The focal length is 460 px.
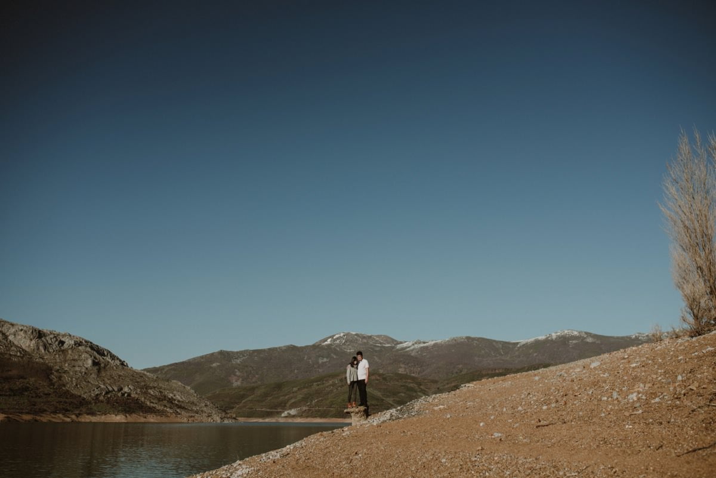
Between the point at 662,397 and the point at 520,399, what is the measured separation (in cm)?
643

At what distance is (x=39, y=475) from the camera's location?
147ft

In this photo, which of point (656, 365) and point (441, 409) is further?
point (441, 409)

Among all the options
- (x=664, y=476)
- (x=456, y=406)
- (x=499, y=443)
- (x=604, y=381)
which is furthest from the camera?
(x=456, y=406)

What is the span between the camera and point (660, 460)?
36.8ft

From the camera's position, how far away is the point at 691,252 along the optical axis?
24484 millimetres

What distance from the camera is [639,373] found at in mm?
17453

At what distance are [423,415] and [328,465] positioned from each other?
6.64 m

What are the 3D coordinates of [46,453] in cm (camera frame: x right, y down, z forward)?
(-4304, 2966, 6375)

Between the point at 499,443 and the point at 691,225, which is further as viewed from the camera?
the point at 691,225

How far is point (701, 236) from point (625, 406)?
14.0 metres

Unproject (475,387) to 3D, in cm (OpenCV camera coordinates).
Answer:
(725, 915, 2842)

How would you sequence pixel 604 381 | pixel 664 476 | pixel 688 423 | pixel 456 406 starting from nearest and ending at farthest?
pixel 664 476, pixel 688 423, pixel 604 381, pixel 456 406

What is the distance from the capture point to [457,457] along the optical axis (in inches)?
589

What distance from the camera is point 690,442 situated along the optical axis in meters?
11.7

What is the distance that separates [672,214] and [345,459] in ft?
71.2

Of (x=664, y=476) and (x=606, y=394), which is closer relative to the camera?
(x=664, y=476)

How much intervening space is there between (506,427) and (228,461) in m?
53.4

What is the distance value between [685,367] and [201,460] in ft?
204

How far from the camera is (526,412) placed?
59.5 feet

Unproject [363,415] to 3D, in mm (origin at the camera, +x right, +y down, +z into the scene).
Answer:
(315, 9780, 25656)

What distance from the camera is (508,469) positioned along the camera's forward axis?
13.0m

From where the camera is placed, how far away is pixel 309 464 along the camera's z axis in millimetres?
19156
